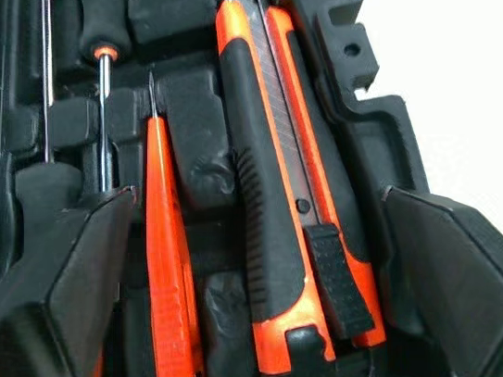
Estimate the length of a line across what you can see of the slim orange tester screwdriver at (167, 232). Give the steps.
Real size ≈ 1.3 cm
Endpoints: (145, 235), (185, 231)
Size in the image = √((185 - 145)² + (235 - 231)²) = 40 px
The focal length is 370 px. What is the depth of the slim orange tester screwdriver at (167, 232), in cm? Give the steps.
Depth = focal length × real size / size in the image = 370 × 1.3 / 40 = 12.0 cm
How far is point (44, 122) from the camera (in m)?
0.137
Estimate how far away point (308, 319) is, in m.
0.095
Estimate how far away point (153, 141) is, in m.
0.124
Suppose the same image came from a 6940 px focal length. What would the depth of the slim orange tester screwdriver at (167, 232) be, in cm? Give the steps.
Depth = focal length × real size / size in the image = 6940 × 1.3 / 40 = 225.6 cm
